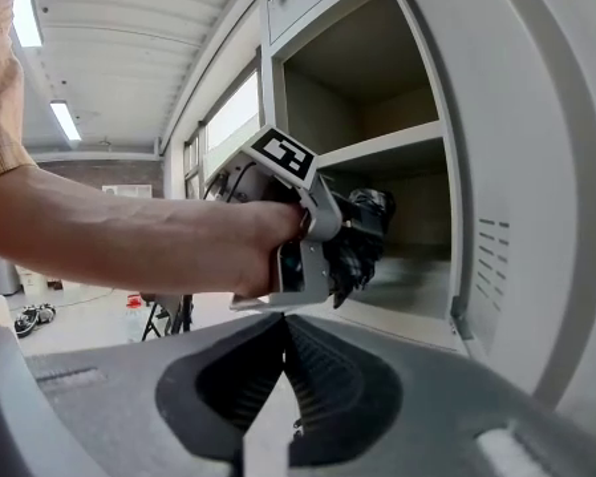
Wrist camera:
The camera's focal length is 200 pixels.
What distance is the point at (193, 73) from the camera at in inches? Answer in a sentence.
From where the picture was taken, the point at (193, 73) is about 64 inches away.

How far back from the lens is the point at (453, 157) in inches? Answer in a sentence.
The point at (453, 157) is at a depth of 6 inches.

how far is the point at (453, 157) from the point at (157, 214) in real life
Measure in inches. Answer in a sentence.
The 3D distance between the point at (157, 214) and the point at (453, 157) comes to 9 inches.

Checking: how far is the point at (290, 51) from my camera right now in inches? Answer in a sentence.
The depth of the point at (290, 51) is 11 inches.

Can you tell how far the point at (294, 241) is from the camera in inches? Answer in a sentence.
The point at (294, 241) is at a depth of 6 inches.

